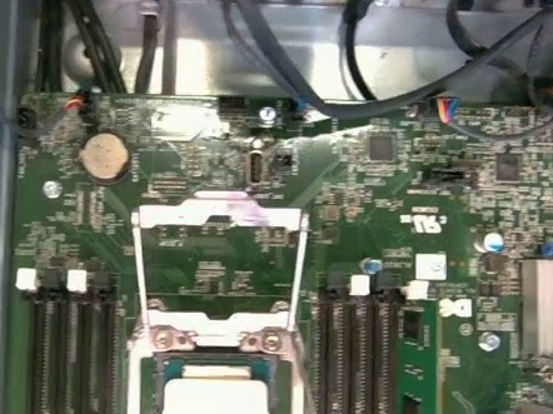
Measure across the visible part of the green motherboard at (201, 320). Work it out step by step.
True span ≈ 23.0 cm
Opposite edges: (9, 320), (548, 320)
Span in the image = 548 − 9 = 539 px
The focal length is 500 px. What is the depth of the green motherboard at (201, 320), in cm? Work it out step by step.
Distance = focal length × true span / span in the image = 500 × 23.0 / 539 = 21.3 cm
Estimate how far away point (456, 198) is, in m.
0.222
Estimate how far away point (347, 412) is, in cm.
21.2
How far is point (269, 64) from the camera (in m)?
0.181
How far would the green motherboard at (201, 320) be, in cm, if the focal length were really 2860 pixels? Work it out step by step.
Distance = focal length × true span / span in the image = 2860 × 23.0 / 539 = 122.0 cm
